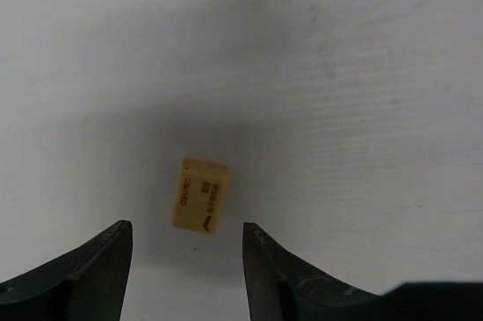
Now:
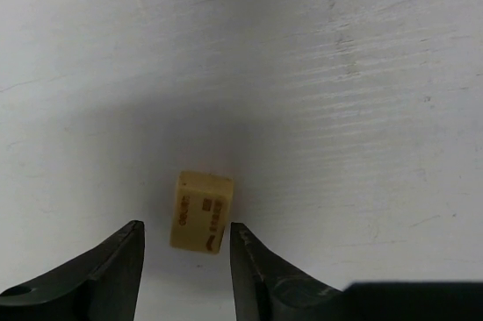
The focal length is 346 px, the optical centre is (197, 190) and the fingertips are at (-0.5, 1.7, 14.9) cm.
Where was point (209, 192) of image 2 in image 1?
[208, 176]
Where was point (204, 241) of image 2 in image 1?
[201, 221]
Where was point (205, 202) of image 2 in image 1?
[204, 184]
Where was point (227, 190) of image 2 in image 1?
[223, 175]
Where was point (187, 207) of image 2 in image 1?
[188, 189]
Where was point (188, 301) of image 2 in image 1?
[184, 284]
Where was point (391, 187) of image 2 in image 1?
[366, 178]
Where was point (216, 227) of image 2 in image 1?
[213, 208]
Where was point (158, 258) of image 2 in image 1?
[157, 241]
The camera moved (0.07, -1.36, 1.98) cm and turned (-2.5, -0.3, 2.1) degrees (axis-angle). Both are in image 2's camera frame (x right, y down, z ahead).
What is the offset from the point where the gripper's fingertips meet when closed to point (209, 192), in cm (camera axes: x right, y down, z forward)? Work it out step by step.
Match in image 1: (208, 176)
Lens distortion: small
Corrected for the turn = (208, 176) rotated by (2.5, 0.3, -2.1) degrees = (209, 160)
Disparity in y = 160 - 192 = -32 px
Pixels from centre = 160 - 190 = -30 px
Depth = (focal length * move down - pixels from centre * move ahead) / disparity = (346 * (-1.36) - (-30) * 1.98) / (-32) = (-470.56 - (-59.4)) / (-32) = -411.16 / (-32) = 12.8 cm
Right of the camera = (x - centre x) * depth / focal length = (209 - 197) * 12.8 / 346 = 0.4 cm
Down from the camera = (y - centre y) * depth / focal length = (192 - 190) * 12.8 / 346 = 0.1 cm
Offset = (right, down, depth) - fingertips = (0.4, 0.1, 12.8) - (-0.5, 1.7, 14.9) = (0.9, -1.6, -2.1) cm
If I closed now, would that point be between the fingertips? no
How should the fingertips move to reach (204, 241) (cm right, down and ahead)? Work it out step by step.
Match in image 1: (201, 221)
Lens distortion: small
Corrected for the turn = (201, 221) rotated by (2.5, 0.3, -2.1) degrees = (204, 206)
Disparity in y = 206 - 241 = -35 px
Pixels from centre = 206 - 190 = 16 px
Depth = (focal length * move down - pixels from centre * move ahead) / disparity = (346 * (-1.36) - 16 * 1.98) / (-35) = (-470.56 - 31.68) / (-35) = -502.24 / (-35) = 14.3 cm
Right of the camera = (x - centre x) * depth / focal length = (204 - 197) * 14.3 / 346 = 0.3 cm
Down from the camera = (y - centre y) * depth / focal length = (241 - 190) * 14.3 / 346 = 2.1 cm
Offset = (right, down, depth) - fingertips = (0.3, 2.1, 14.3) - (-0.5, 1.7, 14.9) = (0.8, 0.4, -0.6) cm
If I closed now, would that point be between the fingertips? yes
